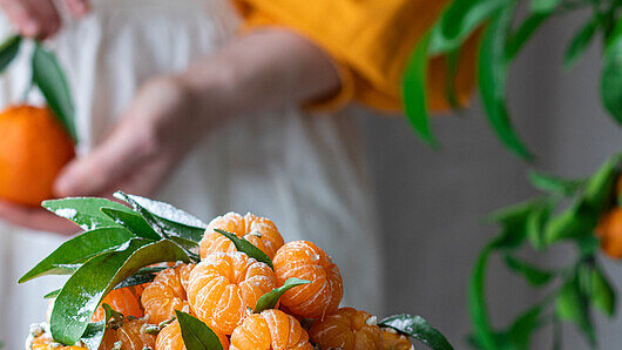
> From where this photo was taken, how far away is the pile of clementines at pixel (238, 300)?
The distance from the camera to the pile of clementines at pixel (238, 300) is 99.7 centimetres.
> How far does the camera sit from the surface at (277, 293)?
The surface at (277, 293) sits 98.1 centimetres from the camera.
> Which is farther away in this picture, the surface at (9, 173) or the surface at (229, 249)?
Out of the surface at (9, 173) and the surface at (229, 249), the one further from the camera is the surface at (9, 173).
